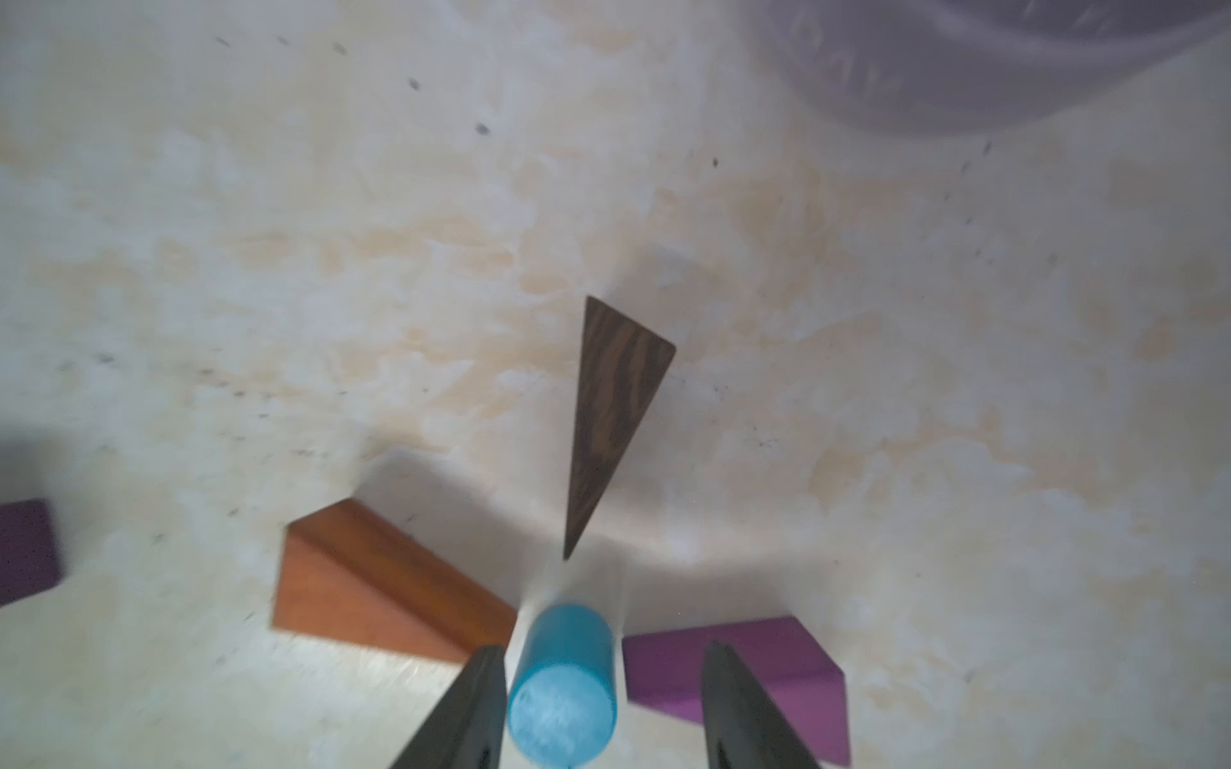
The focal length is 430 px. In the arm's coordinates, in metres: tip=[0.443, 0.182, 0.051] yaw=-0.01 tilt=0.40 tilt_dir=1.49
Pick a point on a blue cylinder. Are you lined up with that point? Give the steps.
Blue cylinder: pixel (563, 685)
Spot straight below the gripper: (606, 570)
Gap right in the image ≈ -0.012 m
Gap up in the image ≈ -0.014 m
Image right, in the arm's axes = (cos(yaw), sin(yaw)) = (cos(-0.01), sin(-0.01)) = (1.000, -0.010)
Image up, in the arm's axes = (-sin(yaw), cos(yaw)) = (0.010, 1.000)
Move = gap right × image right + gap up × image up = -0.012 × (1.000, -0.010) + (-0.014) × (0.010, 1.000) = (-0.012, -0.014) m
Target = tip + move = (0.443, 0.182) + (-0.012, -0.014) = (0.431, 0.168) m
Length of the move = √((-0.012)² + (-0.014)²) = 0.018 m
Lined up (within 0.02 m)? 0.018 < 0.02, so yes
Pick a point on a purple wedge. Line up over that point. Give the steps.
Purple wedge: pixel (765, 665)
Spot straight below the gripper: (606, 570)
Gap right in the image ≈ 0.045 m
Gap up in the image ≈ -0.020 m
Image right, in the arm's axes = (cos(yaw), sin(yaw)) = (cos(-0.01), sin(-0.01)) = (1.000, -0.010)
Image up, in the arm's axes = (-sin(yaw), cos(yaw)) = (0.010, 1.000)
Move = gap right × image right + gap up × image up = 0.045 × (1.000, -0.010) + (-0.020) × (0.010, 1.000) = (0.045, -0.020) m
Target = tip + move = (0.443, 0.182) + (0.045, -0.020) = (0.488, 0.162) m
Length of the move = √(0.045² + (-0.020)²) = 0.049 m
Already lined up (within 0.02 m)? 0.049 ≥ 0.02, so no
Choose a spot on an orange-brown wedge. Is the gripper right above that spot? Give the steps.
Orange-brown wedge: pixel (380, 593)
Spot straight below the gripper: (606, 570)
Gap right in the image ≈ -0.059 m
Gap up in the image ≈ 0.005 m, ignoring height (the point only appears below the landing spot because of the viewpoint)
Image right, in the arm's axes = (cos(yaw), sin(yaw)) = (cos(-0.01), sin(-0.01)) = (1.000, -0.010)
Image up, in the arm's axes = (-sin(yaw), cos(yaw)) = (0.010, 1.000)
Move = gap right × image right + gap up × image up = -0.059 × (1.000, -0.010) + 0.005 × (0.010, 1.000) = (-0.059, 0.006) m
Target = tip + move = (0.443, 0.182) + (-0.059, 0.006) = (0.384, 0.188) m
Length of the move = √((-0.059)² + 0.006²) = 0.059 m
Lined up (within 0.02 m)? 0.059 ≥ 0.02, so no
